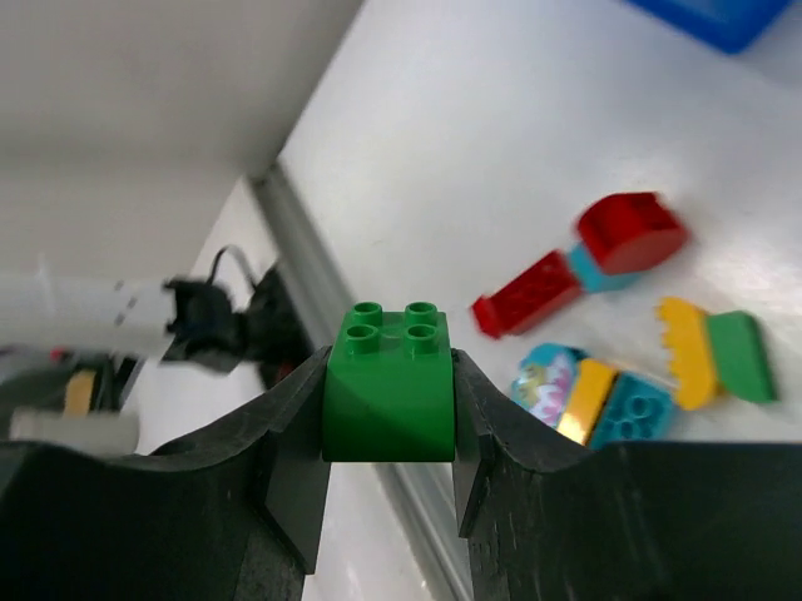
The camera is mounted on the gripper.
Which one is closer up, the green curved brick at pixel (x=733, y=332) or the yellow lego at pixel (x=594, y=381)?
the green curved brick
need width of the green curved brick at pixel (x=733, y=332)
2.5 centimetres
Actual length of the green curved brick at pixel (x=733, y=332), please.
4.5 centimetres
